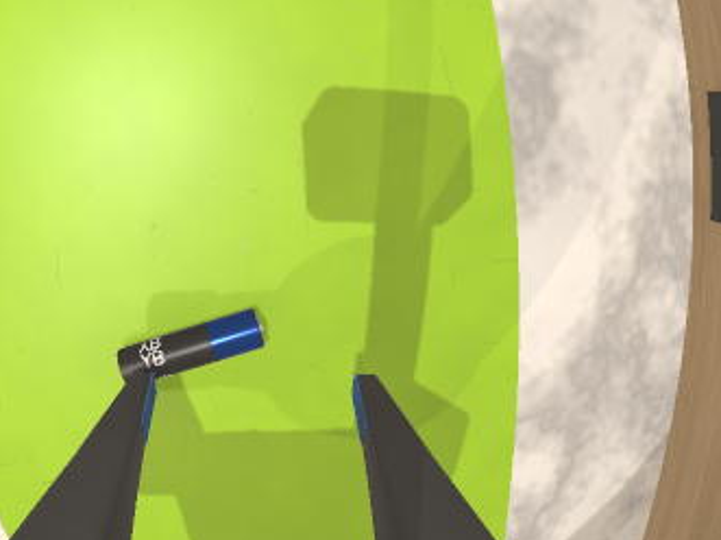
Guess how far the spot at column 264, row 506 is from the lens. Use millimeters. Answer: 217
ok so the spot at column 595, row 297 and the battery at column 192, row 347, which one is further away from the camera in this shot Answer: spot at column 595, row 297
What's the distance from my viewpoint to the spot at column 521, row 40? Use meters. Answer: 0.196
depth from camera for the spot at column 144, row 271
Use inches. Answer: 7.2
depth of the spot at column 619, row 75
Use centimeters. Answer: 20.9
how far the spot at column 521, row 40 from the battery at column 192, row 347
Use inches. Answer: 6.4
